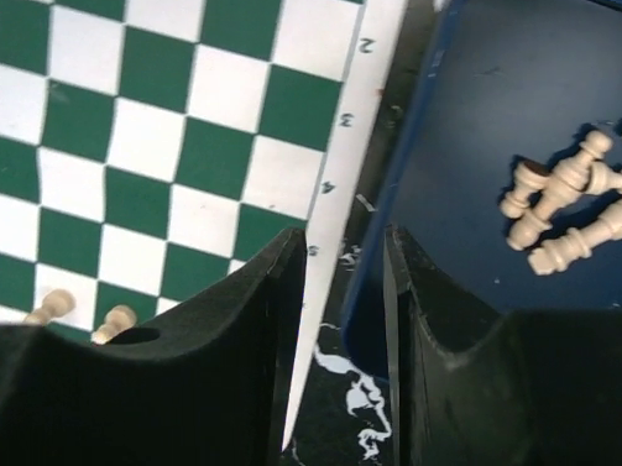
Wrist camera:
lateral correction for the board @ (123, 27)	left
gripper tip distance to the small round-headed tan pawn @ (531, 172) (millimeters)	132
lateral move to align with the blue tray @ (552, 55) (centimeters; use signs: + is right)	9.3
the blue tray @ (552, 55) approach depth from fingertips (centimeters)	11.6
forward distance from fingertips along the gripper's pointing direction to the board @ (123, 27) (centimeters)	14.0
